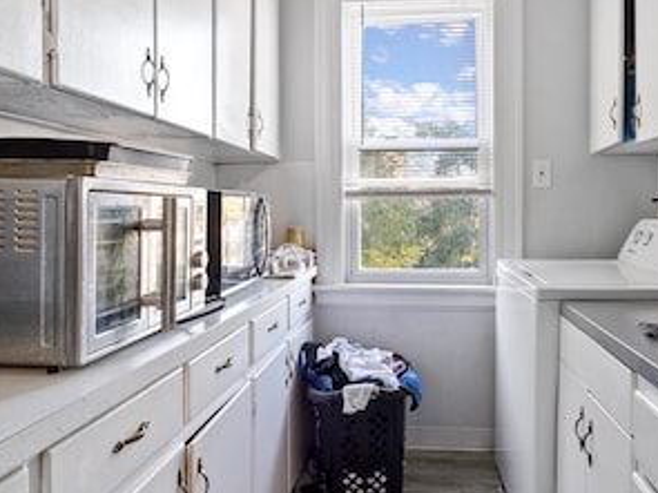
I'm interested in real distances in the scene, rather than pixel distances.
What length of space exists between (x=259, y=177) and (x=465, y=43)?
1201 mm

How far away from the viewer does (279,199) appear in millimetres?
2966

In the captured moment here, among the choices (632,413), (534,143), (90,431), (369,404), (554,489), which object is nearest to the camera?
(90,431)

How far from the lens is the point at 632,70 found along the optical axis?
2.24m

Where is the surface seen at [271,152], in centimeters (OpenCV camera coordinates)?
(-26, -44, 272)

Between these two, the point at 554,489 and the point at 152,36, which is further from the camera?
the point at 554,489

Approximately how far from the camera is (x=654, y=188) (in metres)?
2.73

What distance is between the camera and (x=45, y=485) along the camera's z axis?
2.70 feet

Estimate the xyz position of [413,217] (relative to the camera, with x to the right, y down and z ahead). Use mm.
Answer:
(419, -153, 2956)

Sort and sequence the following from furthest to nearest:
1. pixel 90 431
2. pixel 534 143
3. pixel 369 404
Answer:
pixel 534 143, pixel 369 404, pixel 90 431

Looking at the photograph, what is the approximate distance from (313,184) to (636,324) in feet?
5.70

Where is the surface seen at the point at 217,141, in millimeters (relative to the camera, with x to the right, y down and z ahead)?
(-393, -377, 2097)

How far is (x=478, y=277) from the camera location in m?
2.94

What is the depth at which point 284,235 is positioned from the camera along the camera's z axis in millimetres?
2941

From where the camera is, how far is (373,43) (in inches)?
114

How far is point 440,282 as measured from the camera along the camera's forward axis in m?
2.95

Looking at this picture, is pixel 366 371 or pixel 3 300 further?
pixel 366 371

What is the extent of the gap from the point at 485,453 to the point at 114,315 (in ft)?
7.38

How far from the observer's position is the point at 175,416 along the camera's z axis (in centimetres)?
123

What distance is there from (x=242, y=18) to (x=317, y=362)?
4.62 ft

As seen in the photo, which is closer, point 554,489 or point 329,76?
point 554,489

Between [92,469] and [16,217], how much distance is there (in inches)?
16.8

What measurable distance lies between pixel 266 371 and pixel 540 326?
0.88m
